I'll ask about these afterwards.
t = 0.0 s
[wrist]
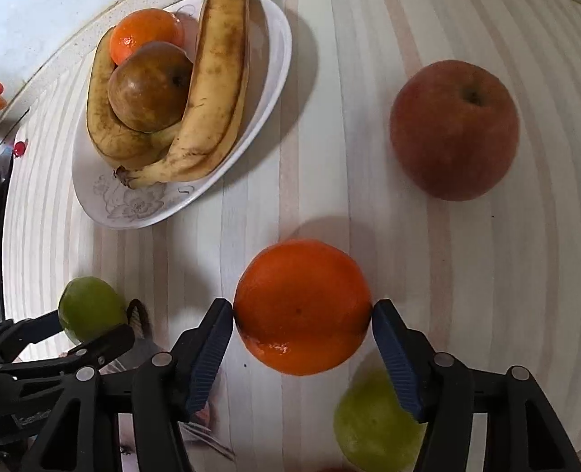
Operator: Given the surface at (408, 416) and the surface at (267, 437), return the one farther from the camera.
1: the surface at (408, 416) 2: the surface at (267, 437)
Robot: 2
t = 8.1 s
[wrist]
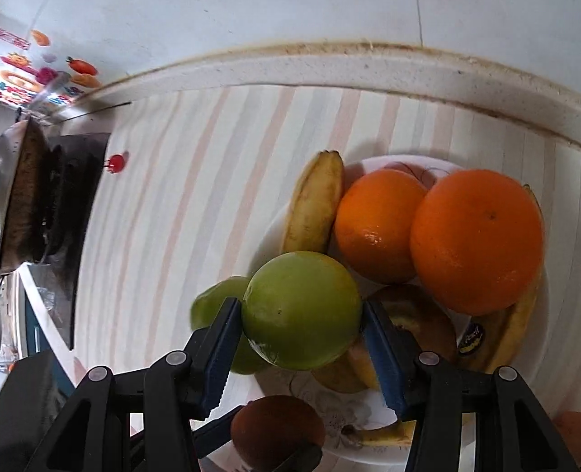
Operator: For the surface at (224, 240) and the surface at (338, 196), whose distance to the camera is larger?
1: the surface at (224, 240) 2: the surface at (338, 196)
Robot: 1
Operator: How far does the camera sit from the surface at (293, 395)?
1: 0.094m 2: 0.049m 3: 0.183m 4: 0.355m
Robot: 3
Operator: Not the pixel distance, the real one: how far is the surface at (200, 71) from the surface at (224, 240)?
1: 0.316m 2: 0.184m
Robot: 2
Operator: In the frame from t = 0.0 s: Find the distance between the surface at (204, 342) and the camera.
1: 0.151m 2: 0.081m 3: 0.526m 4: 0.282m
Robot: 2
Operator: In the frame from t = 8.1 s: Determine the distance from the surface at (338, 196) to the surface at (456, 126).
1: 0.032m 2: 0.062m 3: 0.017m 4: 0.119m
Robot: 4
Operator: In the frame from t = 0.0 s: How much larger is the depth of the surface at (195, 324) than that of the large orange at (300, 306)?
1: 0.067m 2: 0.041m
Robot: 1
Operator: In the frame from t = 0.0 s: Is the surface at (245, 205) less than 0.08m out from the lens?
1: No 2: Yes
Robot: 1
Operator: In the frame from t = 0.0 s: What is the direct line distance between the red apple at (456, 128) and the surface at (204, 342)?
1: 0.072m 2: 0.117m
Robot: 2
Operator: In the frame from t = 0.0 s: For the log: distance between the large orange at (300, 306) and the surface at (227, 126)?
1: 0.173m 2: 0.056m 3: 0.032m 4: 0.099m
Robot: 4
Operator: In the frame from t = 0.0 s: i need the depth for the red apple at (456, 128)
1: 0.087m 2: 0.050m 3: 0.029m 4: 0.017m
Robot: 1
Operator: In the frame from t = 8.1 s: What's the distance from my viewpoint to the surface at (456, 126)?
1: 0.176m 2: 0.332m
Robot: 1
